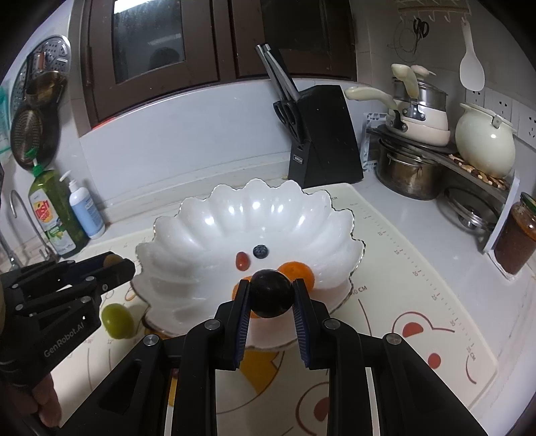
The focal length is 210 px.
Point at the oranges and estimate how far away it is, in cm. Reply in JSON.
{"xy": [298, 270], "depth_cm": 22.4}
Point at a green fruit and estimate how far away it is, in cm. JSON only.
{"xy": [117, 320], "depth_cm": 18.5}
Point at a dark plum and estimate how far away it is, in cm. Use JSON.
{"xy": [272, 293], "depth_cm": 10.6}
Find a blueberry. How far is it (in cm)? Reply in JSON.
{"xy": [260, 251], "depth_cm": 28.8}
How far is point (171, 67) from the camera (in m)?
0.337
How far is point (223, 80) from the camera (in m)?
0.400
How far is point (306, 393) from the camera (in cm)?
15.4
